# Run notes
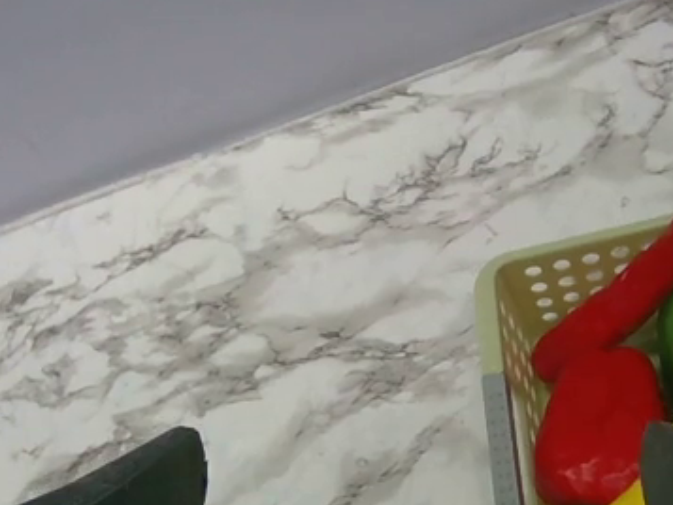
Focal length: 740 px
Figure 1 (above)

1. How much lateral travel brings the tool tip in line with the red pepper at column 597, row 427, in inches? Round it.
3 to the right
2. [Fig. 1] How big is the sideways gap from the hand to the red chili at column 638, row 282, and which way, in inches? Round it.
4 to the right
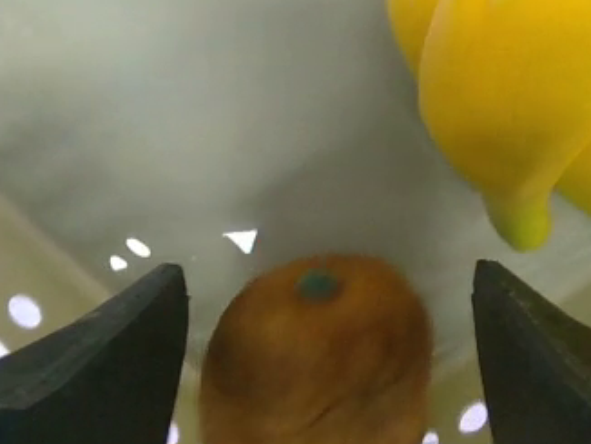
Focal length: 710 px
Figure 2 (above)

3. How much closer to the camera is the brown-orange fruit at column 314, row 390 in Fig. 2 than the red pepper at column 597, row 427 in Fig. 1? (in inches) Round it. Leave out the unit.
8
